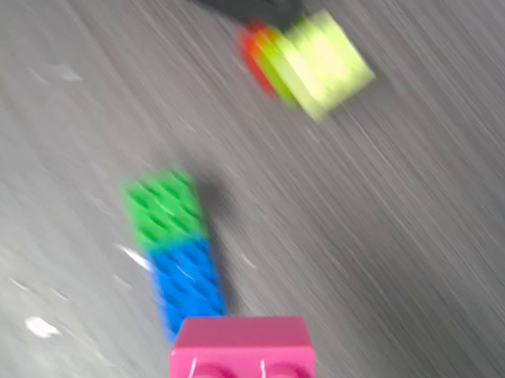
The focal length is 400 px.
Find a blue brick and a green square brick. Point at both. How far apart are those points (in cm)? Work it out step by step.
Blue brick: at (189, 293), depth ≈ 20.6 cm
Green square brick: at (161, 201), depth ≈ 20.3 cm
Gap in the image plane ≈ 4.6 cm
Depth gap = 20.6 - 20.3 = 0.3 cm
Straight-line distance = √(gap in the image plane² + depth gap²) = √(4.6² + 0.3²) = 4.6 cm
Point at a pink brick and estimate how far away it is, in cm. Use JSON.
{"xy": [241, 360], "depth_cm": 8.4}
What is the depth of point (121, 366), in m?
0.221
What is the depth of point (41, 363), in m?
0.219
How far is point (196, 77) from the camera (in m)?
0.249
